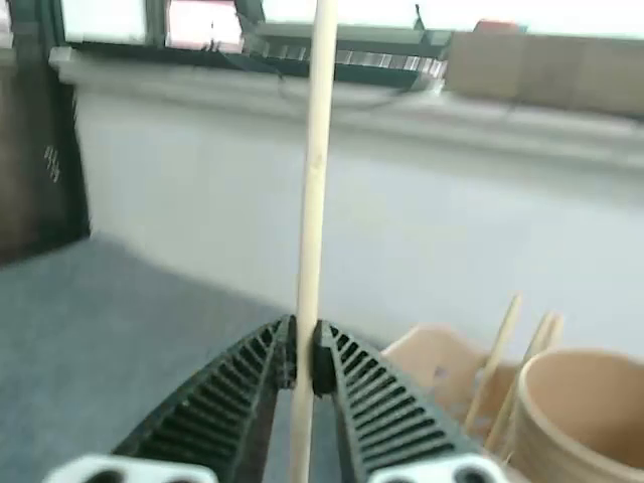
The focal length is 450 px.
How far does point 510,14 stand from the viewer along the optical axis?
661mm

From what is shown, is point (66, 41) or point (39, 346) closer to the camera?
point (39, 346)

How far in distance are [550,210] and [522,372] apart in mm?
232

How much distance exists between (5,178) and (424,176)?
56.4cm

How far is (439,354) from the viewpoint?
0.270m

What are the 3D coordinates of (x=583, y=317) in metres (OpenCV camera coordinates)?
(0.222, 0.067, 0.407)

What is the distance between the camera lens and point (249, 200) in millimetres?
539

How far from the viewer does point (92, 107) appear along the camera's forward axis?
1.995 ft

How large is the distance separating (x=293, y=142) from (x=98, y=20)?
14.26 inches

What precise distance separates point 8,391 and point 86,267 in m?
0.262

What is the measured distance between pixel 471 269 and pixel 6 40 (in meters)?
0.616

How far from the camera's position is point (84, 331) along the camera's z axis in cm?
50.3

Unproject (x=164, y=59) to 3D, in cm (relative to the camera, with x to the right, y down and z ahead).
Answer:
(-18.0, -19.4, 48.5)

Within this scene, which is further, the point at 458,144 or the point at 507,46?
the point at 458,144

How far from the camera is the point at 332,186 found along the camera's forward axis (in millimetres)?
480

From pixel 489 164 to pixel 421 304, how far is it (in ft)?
0.535

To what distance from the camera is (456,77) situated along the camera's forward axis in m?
0.363

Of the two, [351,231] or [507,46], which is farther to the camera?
[351,231]

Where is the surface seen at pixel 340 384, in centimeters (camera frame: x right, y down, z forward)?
(0.1, 3.1, 9.9)

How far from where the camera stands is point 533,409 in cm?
17.4

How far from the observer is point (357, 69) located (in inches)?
15.75

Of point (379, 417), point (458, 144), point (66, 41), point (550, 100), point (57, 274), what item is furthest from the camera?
point (57, 274)

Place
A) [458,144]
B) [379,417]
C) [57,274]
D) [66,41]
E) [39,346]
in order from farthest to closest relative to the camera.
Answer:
[57,274] → [66,41] → [39,346] → [458,144] → [379,417]
